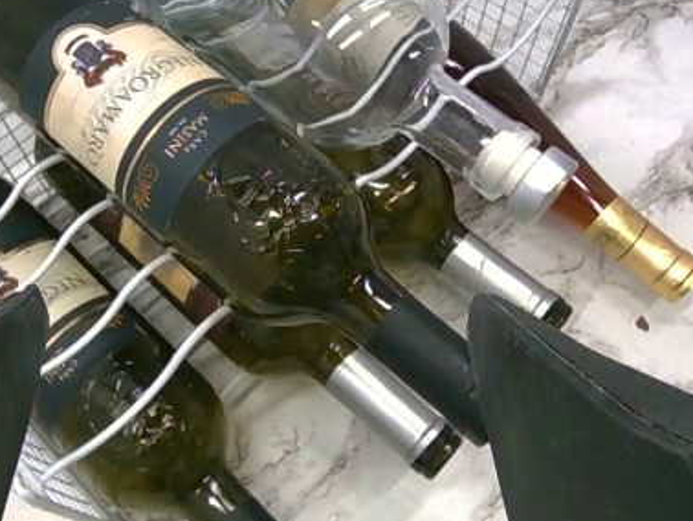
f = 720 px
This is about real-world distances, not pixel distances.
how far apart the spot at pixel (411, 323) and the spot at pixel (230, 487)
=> 5.2 inches
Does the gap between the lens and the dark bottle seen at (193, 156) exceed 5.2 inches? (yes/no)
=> Yes
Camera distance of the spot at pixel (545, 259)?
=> 18.1 inches
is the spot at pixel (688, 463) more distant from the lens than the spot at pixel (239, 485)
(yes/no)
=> No
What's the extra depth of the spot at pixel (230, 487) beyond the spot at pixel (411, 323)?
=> 2.6 inches
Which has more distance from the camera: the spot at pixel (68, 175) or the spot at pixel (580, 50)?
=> The spot at pixel (580, 50)
